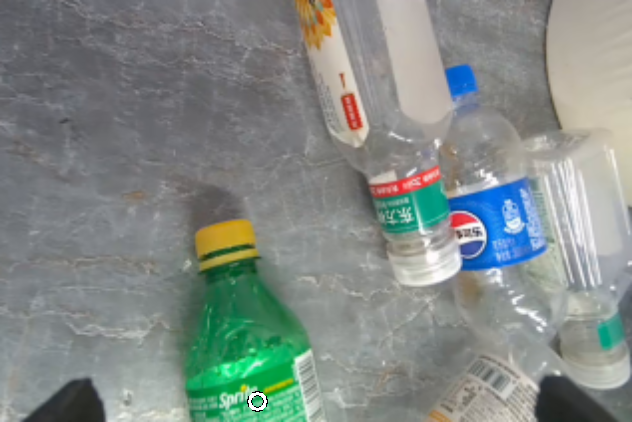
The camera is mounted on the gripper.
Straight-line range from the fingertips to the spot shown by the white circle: 4.0 inches.
